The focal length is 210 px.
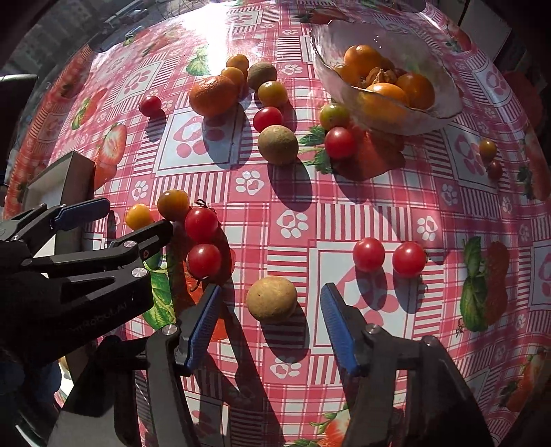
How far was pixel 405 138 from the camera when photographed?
0.438 ft

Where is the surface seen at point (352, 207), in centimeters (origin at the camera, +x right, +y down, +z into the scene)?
(5.4, -1.8, 13.1)

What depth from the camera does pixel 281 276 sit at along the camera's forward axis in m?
0.129

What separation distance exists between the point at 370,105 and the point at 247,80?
103 mm

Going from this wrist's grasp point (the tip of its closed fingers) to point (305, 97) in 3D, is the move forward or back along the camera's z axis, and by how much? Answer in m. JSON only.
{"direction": "forward", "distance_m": 0.020}

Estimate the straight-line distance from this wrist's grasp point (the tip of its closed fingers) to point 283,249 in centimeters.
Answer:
2.8

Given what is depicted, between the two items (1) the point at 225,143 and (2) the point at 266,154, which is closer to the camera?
(2) the point at 266,154

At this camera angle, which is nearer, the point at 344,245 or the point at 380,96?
the point at 380,96

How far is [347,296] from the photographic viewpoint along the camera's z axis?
4.83 inches

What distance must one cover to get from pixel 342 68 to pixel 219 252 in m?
0.170

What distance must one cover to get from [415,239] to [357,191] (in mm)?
54

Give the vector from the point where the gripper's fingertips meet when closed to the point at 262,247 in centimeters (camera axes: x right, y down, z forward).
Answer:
(-0.6, -2.9, 0.5)

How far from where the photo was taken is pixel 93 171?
0.168m

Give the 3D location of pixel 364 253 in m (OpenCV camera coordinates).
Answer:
(0.053, 0.011, 0.111)

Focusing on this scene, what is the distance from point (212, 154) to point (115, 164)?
0.382 feet

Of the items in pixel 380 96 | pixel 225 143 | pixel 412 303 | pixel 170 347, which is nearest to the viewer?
pixel 170 347

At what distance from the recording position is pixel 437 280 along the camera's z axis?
4.51 inches

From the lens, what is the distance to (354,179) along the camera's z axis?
134 millimetres

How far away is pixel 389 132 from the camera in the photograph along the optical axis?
12.2cm

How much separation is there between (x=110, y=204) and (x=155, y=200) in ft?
0.172

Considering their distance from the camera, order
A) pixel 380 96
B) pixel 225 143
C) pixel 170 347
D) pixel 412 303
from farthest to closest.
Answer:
pixel 225 143, pixel 412 303, pixel 380 96, pixel 170 347

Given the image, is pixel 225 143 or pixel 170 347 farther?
pixel 225 143

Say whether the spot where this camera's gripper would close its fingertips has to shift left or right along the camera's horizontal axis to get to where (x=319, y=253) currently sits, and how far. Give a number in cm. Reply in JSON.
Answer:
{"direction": "right", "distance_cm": 2.9}

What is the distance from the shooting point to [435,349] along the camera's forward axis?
0.058m

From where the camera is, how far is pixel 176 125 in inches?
6.34

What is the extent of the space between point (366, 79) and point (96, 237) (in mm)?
276

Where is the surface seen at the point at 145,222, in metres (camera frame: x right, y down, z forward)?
(-0.091, -0.008, 0.134)
